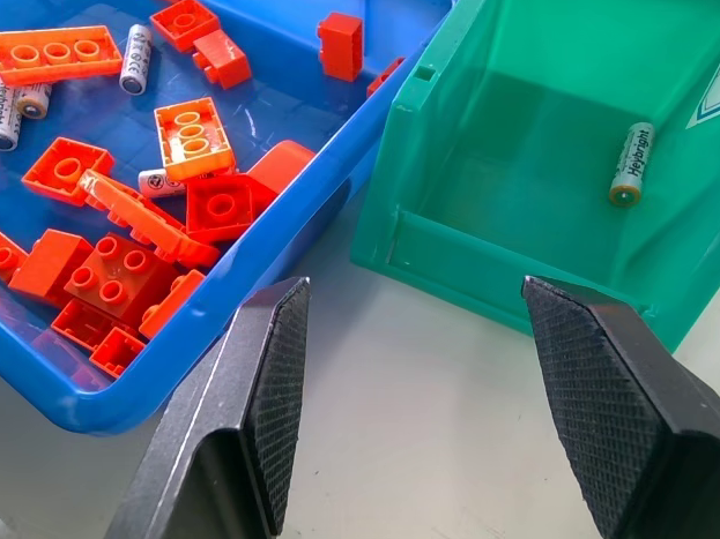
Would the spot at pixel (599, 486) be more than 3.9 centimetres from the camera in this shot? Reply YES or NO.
YES
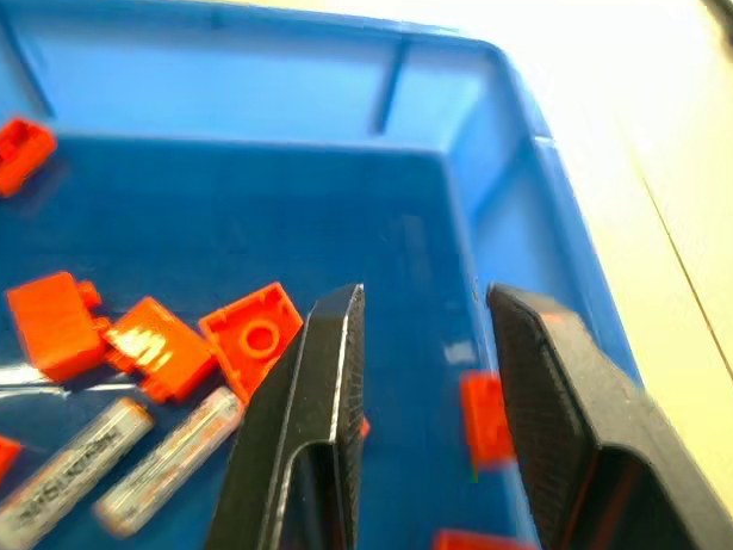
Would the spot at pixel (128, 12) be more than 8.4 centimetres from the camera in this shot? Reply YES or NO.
YES
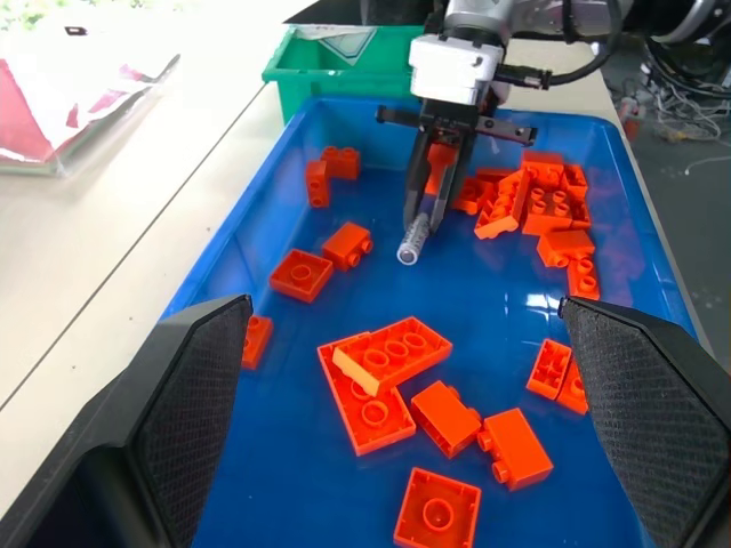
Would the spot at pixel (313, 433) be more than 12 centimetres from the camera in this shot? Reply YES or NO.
YES
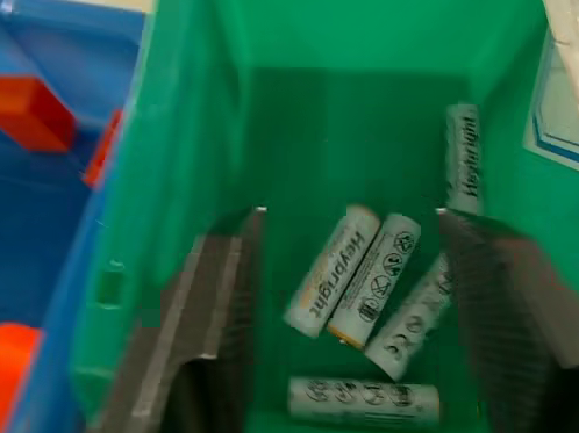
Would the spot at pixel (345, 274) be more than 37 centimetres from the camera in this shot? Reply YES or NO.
NO
